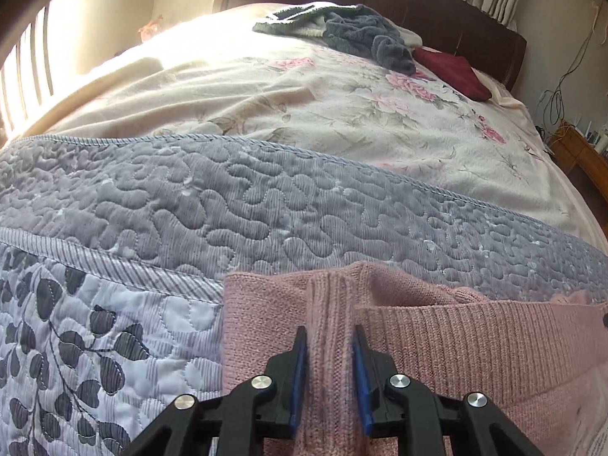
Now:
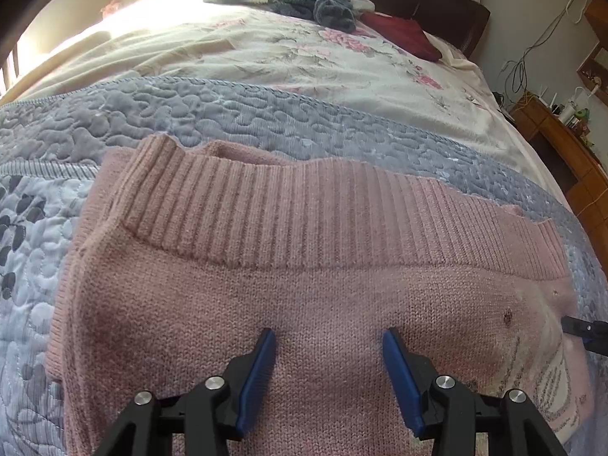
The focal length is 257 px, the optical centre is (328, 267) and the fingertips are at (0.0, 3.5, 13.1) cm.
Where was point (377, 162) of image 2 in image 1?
[486, 262]
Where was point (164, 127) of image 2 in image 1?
[283, 225]
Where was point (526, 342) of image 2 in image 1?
[585, 421]
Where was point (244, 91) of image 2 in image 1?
[359, 174]
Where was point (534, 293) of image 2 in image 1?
[595, 377]
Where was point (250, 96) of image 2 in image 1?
[367, 181]
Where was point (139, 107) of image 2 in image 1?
[240, 187]
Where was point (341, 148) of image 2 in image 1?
[457, 248]
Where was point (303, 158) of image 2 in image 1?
[432, 269]
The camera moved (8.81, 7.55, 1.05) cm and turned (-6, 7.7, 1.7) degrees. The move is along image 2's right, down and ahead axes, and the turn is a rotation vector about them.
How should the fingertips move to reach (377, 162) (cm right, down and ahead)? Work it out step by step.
Match in image 1: (486, 262)
Lens distortion: too large to triangulate
Estimated depth ≈ 25.3 cm
Right of the camera ≈ 5.2 cm
Down from the camera ≈ -11.2 cm
From the fingertips = (right, down, depth) − fingertips = (5.2, -11.2, 25.3) − (0.0, 3.5, 13.1) = (5.2, -14.7, 12.2) cm
Would closing now pinch that exact spot? no
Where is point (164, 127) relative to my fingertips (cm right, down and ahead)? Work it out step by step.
Match in image 1: (283, 225)
Lens distortion: too large to triangulate
Estimated depth ≈ 16.9 cm
Right of the camera ≈ -14.8 cm
Down from the camera ≈ -12.5 cm
From the fingertips = (right, down, depth) − fingertips = (-14.8, -12.5, 16.9) − (0.0, 3.5, 13.1) = (-14.8, -16.0, 3.8) cm
Would closing now pinch that exact spot? no
